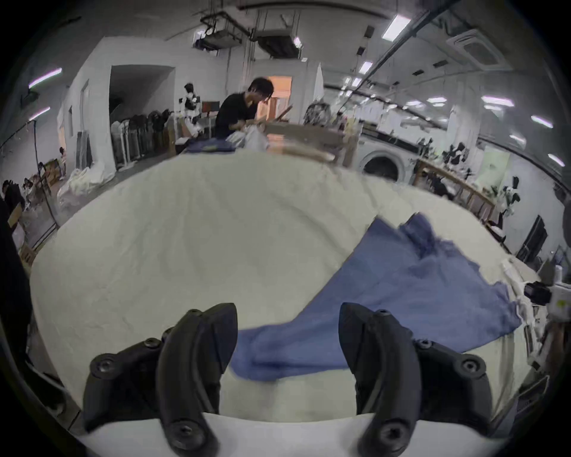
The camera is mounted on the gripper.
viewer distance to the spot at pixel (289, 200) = 44.4cm
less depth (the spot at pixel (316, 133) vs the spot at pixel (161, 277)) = the spot at pixel (161, 277)
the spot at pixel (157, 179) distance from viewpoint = 46.6cm
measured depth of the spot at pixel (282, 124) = 132.6cm
